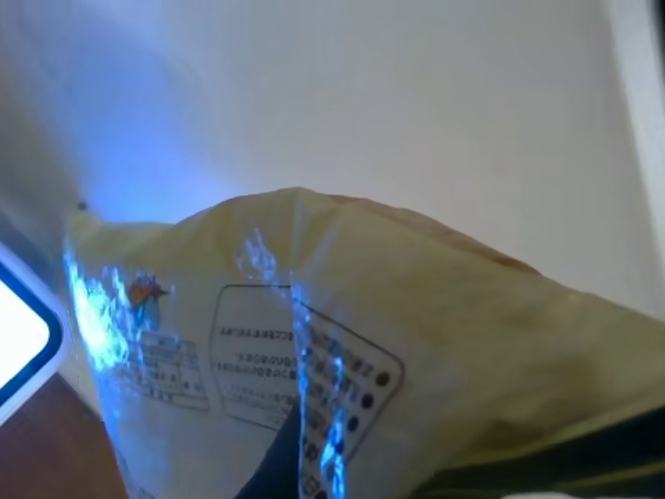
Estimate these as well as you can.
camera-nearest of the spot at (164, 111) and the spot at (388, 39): spot at (388, 39)
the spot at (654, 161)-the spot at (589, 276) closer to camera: spot at (654, 161)
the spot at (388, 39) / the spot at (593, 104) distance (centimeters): 8.2
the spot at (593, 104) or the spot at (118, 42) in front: spot at (593, 104)
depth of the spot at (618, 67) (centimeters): 15.9
